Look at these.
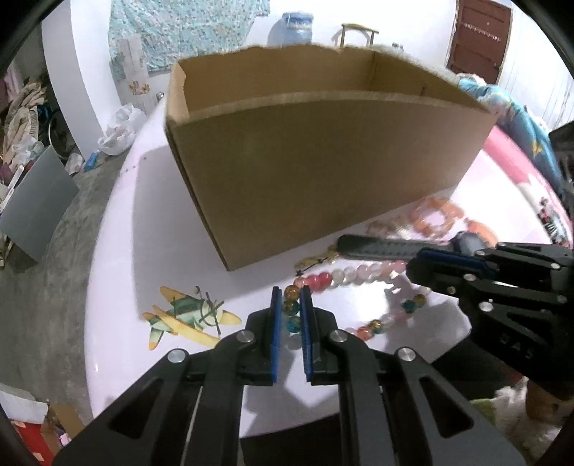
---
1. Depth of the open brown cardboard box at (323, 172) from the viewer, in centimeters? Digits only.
10.8
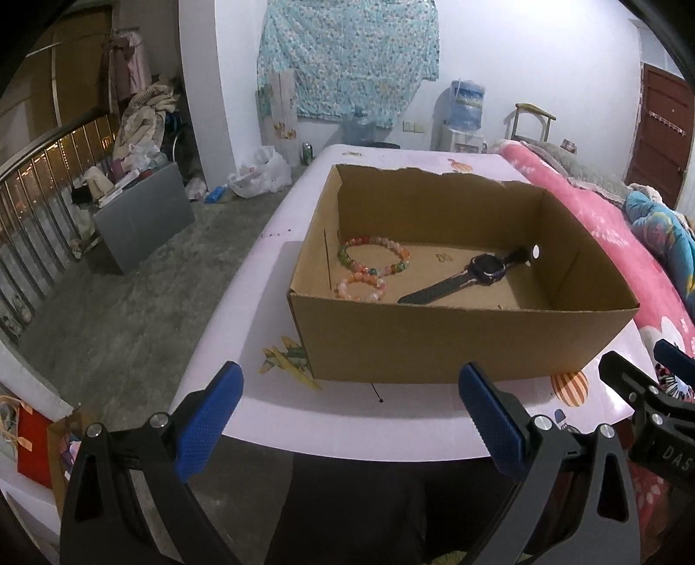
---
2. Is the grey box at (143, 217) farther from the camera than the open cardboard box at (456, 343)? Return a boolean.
true
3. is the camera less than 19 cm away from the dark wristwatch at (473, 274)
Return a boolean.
false
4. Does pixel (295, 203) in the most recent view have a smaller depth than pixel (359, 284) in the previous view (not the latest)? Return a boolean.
false
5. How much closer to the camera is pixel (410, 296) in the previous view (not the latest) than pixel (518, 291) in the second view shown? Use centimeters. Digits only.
15.0
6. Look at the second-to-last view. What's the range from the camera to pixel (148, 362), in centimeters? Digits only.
11.3
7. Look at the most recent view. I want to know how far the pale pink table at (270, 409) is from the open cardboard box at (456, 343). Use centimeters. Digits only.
16.3
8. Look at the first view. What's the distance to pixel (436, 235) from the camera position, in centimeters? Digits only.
17.3
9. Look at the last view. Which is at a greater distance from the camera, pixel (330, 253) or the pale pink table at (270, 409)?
pixel (330, 253)
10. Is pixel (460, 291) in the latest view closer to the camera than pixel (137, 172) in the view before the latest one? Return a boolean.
false
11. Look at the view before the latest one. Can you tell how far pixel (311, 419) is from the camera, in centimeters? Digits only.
10.0
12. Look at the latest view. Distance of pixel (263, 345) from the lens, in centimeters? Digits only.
25.7
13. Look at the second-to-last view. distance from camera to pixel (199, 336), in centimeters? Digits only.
12.7
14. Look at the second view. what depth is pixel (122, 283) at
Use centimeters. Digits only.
103.4
